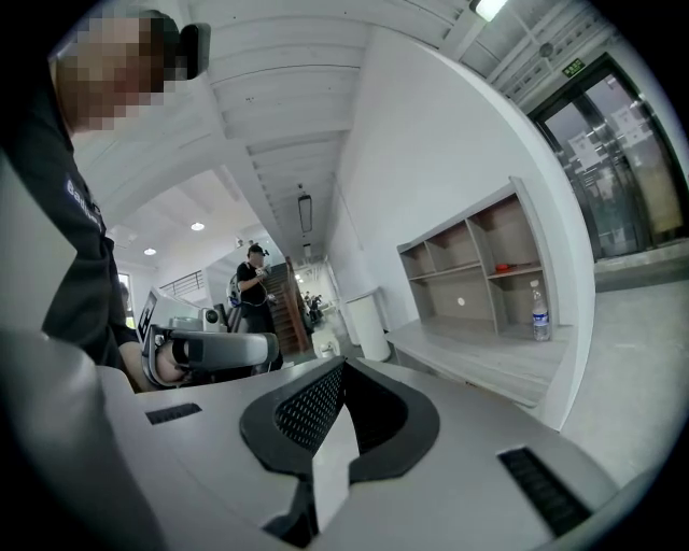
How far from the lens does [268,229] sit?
2884 millimetres

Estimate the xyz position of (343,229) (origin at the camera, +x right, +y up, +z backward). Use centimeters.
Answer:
(-2.5, 77.1, -264.9)

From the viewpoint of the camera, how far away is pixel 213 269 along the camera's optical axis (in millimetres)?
2723

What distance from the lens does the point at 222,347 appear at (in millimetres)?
99

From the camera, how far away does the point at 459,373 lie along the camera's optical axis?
45.4 centimetres

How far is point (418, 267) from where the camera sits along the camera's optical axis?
1.181 m

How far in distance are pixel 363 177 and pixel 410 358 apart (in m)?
1.732

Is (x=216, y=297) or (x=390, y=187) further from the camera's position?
(x=216, y=297)

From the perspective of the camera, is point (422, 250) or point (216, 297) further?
point (216, 297)

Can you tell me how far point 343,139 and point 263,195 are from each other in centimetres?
130.3

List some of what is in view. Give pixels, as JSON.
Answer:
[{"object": "person", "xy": [257, 282]}, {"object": "bottle", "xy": [540, 311]}]

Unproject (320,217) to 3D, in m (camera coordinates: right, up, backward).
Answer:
(-0.543, 1.251, -3.361)

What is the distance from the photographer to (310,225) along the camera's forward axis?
2.975 m

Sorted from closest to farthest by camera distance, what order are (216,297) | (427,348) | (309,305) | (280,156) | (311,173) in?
1. (427,348)
2. (280,156)
3. (311,173)
4. (216,297)
5. (309,305)

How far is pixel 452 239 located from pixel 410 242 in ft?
1.123

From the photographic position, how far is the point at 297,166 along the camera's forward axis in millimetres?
1872

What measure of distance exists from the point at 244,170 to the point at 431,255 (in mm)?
2028

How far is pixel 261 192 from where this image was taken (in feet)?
6.311
